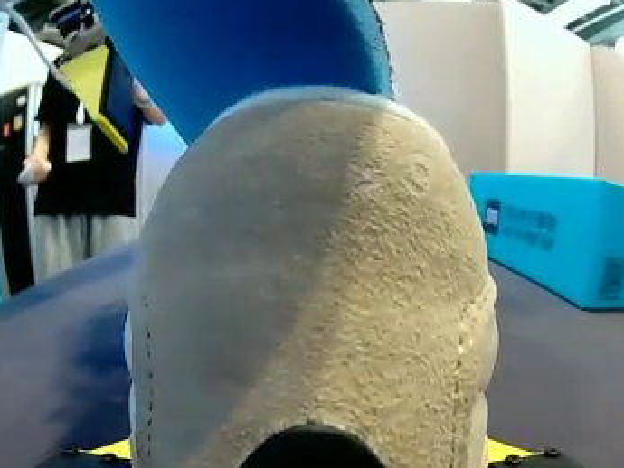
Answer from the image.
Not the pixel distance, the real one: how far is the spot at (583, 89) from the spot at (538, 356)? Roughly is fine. 217 cm
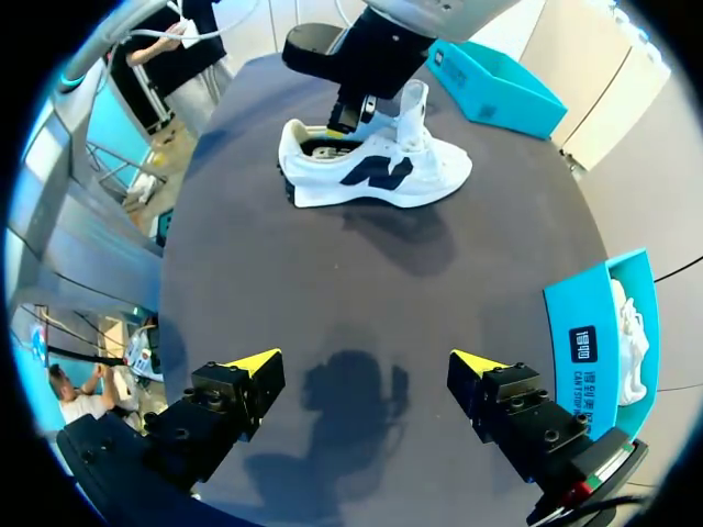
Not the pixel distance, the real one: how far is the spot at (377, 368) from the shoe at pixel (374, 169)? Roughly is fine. 25 cm
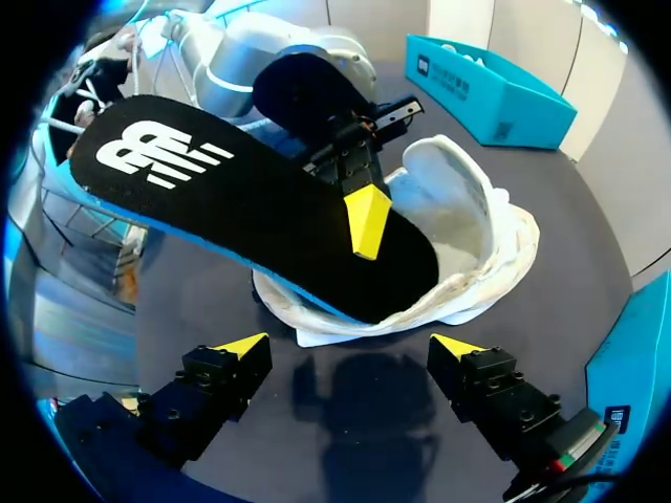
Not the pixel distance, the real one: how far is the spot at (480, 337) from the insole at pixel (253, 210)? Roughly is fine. 23 cm
